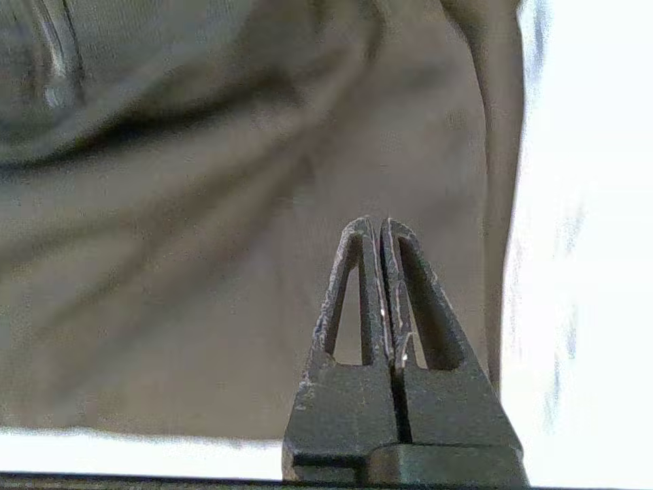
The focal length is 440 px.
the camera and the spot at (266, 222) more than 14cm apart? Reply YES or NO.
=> YES.
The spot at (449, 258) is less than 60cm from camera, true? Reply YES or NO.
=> YES.
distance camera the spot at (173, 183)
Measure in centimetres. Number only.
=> 22.4
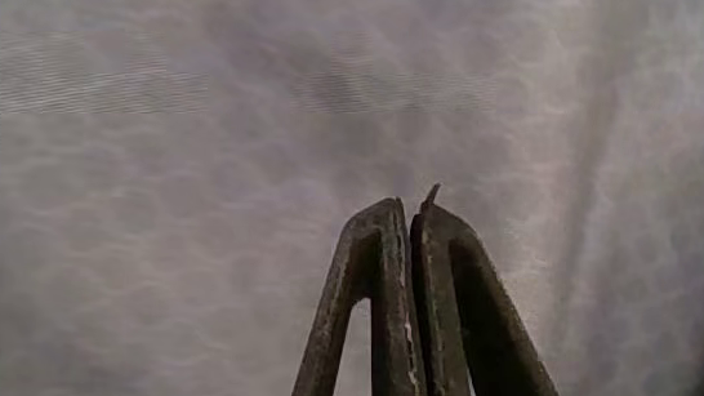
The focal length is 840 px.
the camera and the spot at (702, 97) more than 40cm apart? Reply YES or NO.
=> NO.
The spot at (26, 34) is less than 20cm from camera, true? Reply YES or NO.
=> YES.
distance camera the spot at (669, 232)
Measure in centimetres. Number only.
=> 17.1
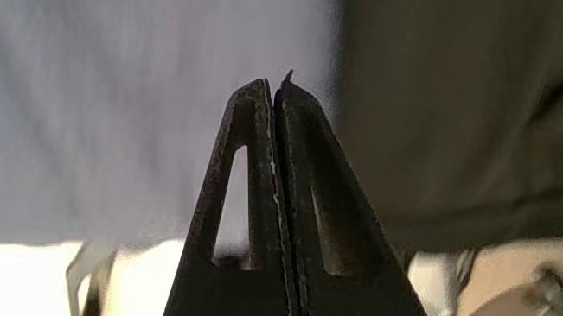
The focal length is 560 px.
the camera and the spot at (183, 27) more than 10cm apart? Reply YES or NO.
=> YES.
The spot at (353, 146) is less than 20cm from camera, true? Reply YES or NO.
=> NO.
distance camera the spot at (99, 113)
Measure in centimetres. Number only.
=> 20.2
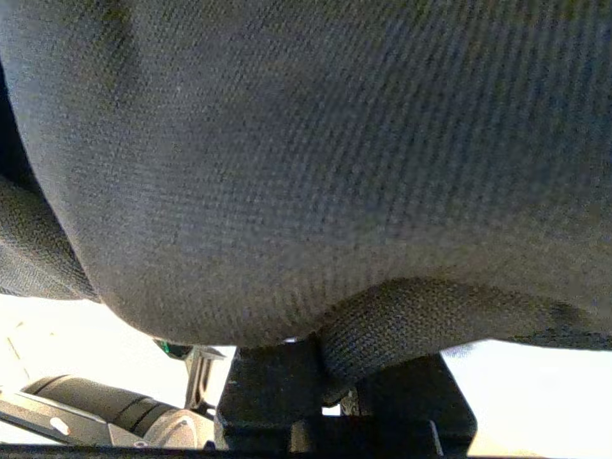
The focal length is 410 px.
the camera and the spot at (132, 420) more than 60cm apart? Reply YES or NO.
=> NO.
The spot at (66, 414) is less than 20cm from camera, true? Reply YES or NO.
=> NO.
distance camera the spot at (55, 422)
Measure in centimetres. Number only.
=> 36.4
